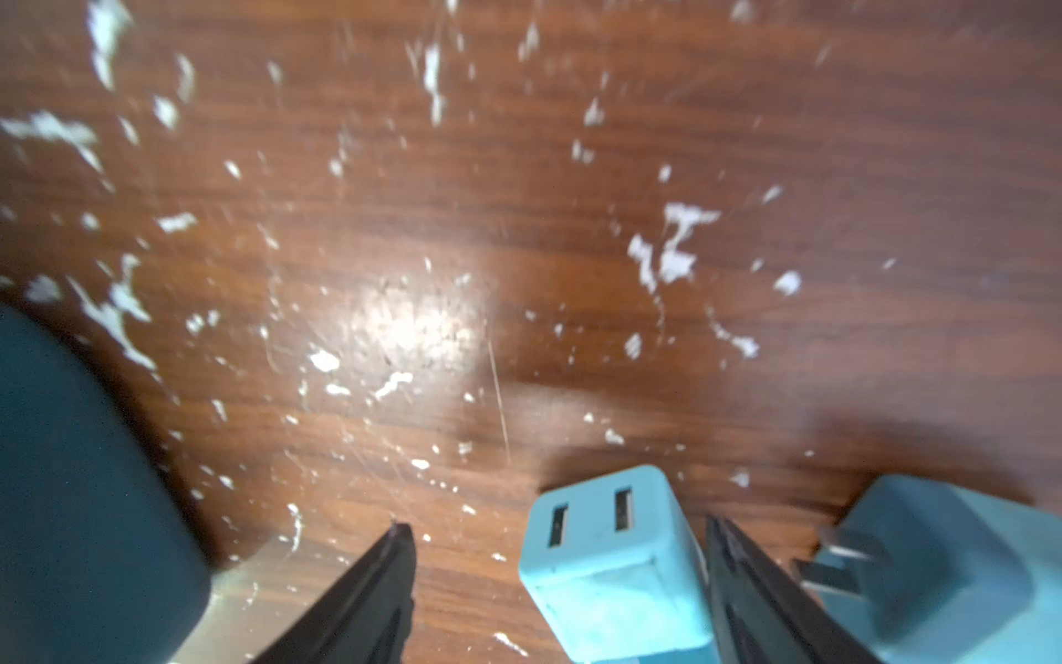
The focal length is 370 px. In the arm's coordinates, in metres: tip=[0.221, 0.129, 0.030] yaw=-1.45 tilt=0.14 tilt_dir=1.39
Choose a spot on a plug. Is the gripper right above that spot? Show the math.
Plug: at (614, 575)
Spot straight below the gripper: (545, 546)
Offset right in the picture ≈ 0.017 m
Offset up in the picture ≈ 0.005 m (as if seen from straight overhead; perspective puts the point's pixel below the landing spot)
Picture right, in the arm's axes = (cos(yaw), sin(yaw)) = (cos(-1.45), sin(-1.45)) = (0.121, -0.993)
Picture up, in the arm's axes = (-sin(yaw), cos(yaw)) = (0.993, 0.121)
Move = offset right · picture right + offset up · picture up = 0.017 · (0.121, -0.993) + 0.005 · (0.993, 0.121) = (0.007, -0.016) m
Target = tip + move = (0.221, 0.129) + (0.007, -0.016) = (0.228, 0.113) m
Distance to move = √(0.007² + (-0.016)²) = 0.017 m
Lined up (within 0.02 m)? 0.017 < 0.02, so yes
